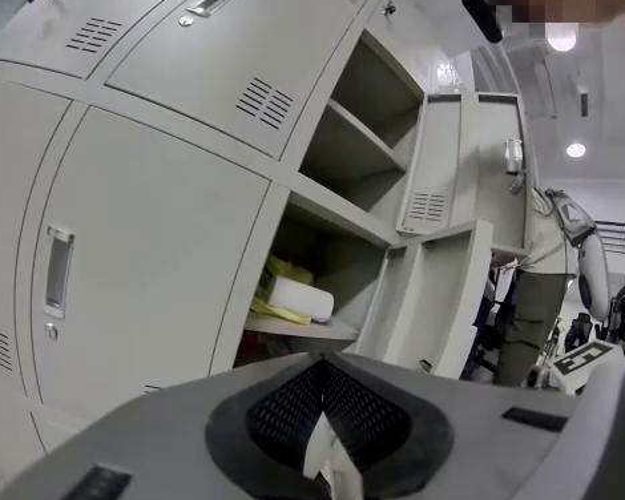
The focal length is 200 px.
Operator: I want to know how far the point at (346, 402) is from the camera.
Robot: Approx. 79 millimeters
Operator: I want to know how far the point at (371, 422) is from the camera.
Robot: Approx. 62 millimeters
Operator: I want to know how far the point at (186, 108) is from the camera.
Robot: Approx. 196 millimeters
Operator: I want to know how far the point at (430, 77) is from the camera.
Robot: Approx. 443 millimeters
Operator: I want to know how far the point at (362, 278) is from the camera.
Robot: Approx. 503 millimeters
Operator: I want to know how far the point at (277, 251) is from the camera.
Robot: Approx. 648 millimeters
